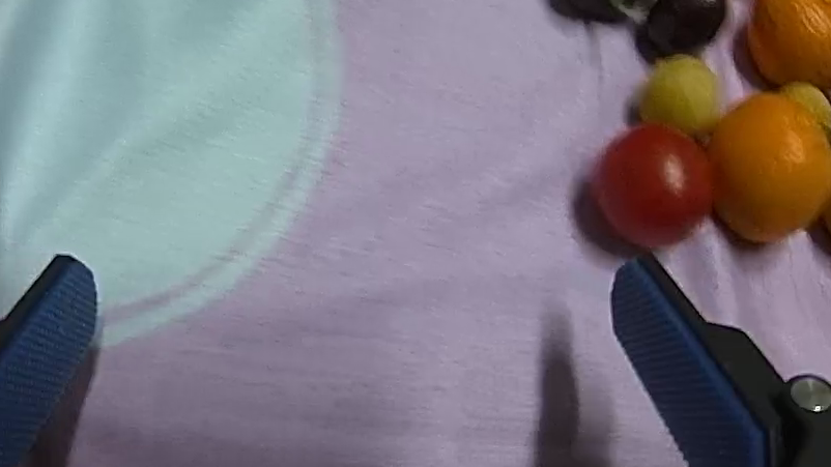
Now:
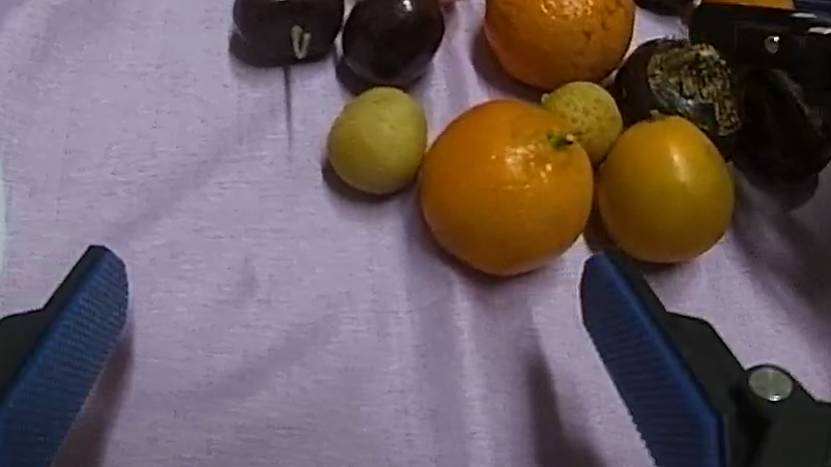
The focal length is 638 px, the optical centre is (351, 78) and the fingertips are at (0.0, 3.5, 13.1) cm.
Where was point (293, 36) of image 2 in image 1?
out of view
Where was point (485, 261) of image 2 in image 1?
[746, 224]
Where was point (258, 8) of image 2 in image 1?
out of view
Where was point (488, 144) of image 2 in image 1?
[777, 122]
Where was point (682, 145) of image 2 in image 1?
out of view
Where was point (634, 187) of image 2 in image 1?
out of view
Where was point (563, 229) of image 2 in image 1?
[812, 206]
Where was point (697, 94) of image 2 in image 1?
out of view
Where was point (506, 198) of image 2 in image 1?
[783, 170]
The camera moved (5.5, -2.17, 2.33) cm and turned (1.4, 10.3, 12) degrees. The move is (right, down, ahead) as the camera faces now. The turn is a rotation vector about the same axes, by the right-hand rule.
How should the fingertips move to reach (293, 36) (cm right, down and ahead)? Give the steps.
In image 1: out of view, so can't triangulate
Depth by eye ≈ 17.2 cm
Right of the camera = (x - centre x) * depth / focal length = (293 - 351) * 17.2 / 638 = -1.6 cm
Down from the camera = (y - centre y) * depth / focal length = (36 - 78) * 17.2 / 638 = -1.1 cm
Offset = (right, down, depth) - fingertips = (-1.6, -1.1, 17.2) - (0.0, 3.5, 13.1) = (-1.6, -4.6, 4.1) cm
If I closed now, would that point be between the fingertips? no
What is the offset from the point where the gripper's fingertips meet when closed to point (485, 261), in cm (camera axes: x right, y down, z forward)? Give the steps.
In image 1: (746, 224)
Lens distortion: too large to triangulate
Depth by eye ≈ 13.1 cm
Right of the camera ≈ 2.9 cm
Down from the camera ≈ 3.9 cm
Offset = (right, down, depth) - fingertips = (2.9, 3.9, 13.1) - (0.0, 3.5, 13.1) = (2.9, 0.4, 0.0) cm
If I closed now, would that point be between the fingertips? maybe
